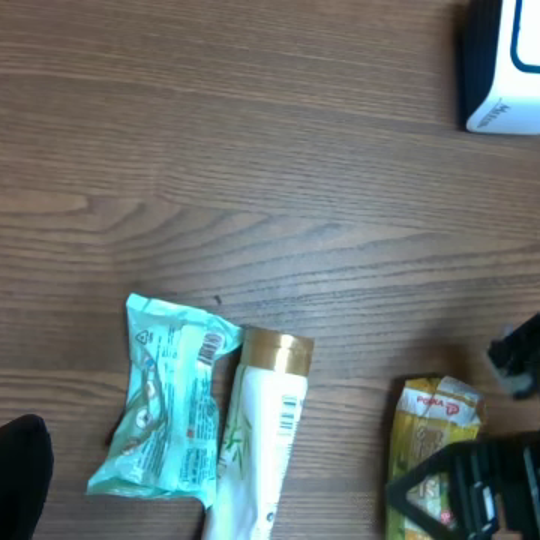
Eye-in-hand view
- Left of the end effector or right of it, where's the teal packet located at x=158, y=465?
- left
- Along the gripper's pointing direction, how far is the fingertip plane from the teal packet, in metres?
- 0.148 meters
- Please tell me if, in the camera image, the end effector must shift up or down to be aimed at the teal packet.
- down
